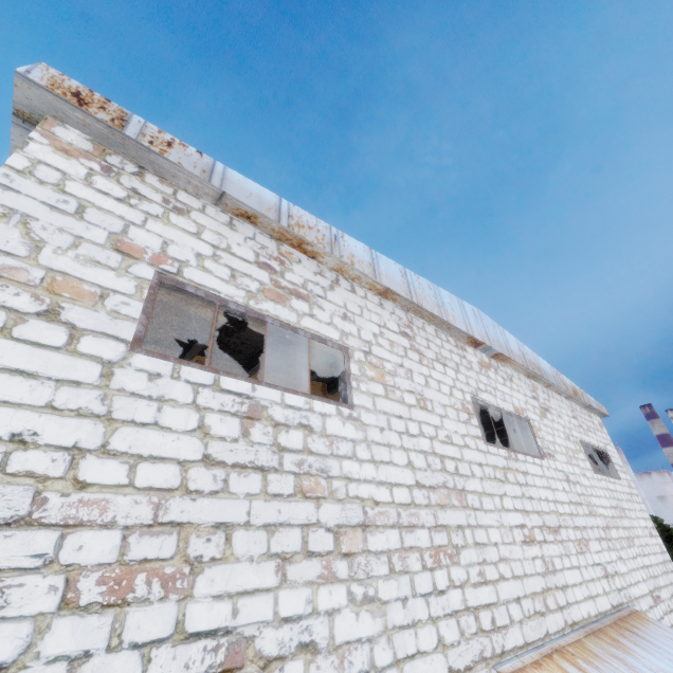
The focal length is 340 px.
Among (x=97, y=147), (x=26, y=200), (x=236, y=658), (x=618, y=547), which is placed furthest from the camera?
(x=618, y=547)

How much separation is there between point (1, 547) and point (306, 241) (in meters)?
4.73

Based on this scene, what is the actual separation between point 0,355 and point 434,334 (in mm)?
6923

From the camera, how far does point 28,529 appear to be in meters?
2.26

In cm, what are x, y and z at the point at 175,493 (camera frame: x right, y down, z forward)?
(-138, 135, 291)

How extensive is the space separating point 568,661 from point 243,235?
7760 mm

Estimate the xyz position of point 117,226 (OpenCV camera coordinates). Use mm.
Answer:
(-2401, -1203, 3723)

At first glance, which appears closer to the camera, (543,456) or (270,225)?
(270,225)

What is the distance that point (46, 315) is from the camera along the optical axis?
9.49ft

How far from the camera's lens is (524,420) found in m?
8.77

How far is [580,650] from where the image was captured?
207 inches

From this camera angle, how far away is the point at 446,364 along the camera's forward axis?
288 inches

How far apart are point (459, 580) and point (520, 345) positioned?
303 inches

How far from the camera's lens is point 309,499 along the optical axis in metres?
3.71

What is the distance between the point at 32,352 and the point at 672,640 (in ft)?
37.1

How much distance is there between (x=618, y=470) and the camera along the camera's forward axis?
12.3 m

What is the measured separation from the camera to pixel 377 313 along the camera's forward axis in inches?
253

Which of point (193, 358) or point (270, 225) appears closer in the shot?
point (270, 225)

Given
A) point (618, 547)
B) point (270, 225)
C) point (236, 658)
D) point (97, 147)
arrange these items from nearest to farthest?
point (236, 658)
point (97, 147)
point (270, 225)
point (618, 547)

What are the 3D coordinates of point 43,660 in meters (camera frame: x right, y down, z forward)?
(-1.77, 1.97, 2.06)

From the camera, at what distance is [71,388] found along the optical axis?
9.10 ft

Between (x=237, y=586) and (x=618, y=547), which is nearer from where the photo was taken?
(x=237, y=586)

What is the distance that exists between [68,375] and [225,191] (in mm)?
3112
